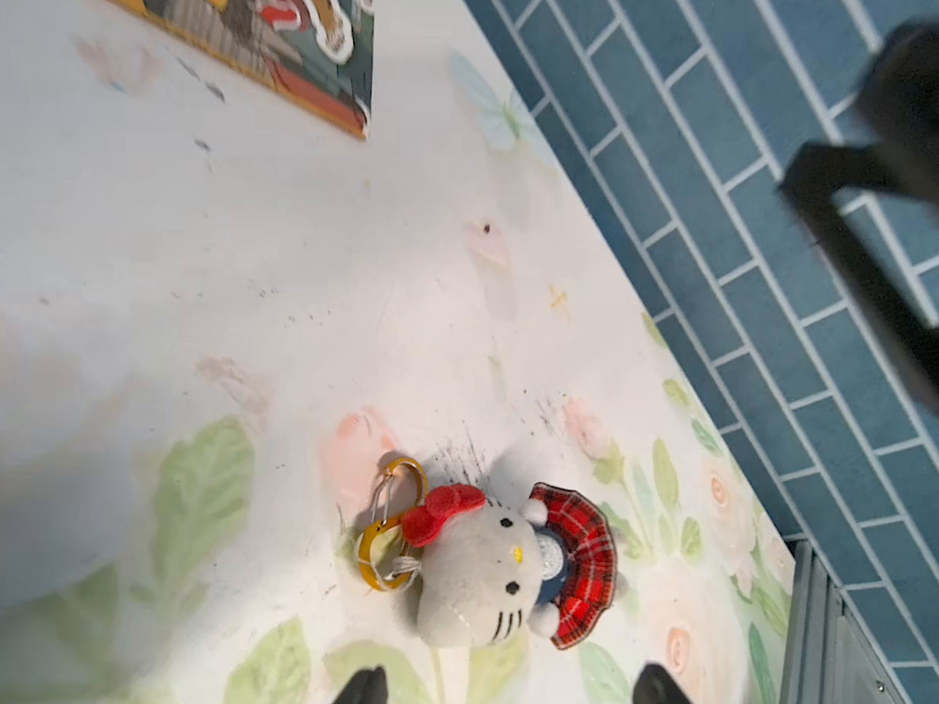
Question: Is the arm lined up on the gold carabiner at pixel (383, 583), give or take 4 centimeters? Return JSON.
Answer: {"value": false}

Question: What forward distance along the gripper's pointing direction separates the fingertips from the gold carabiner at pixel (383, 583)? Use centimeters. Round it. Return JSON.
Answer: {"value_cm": 8}

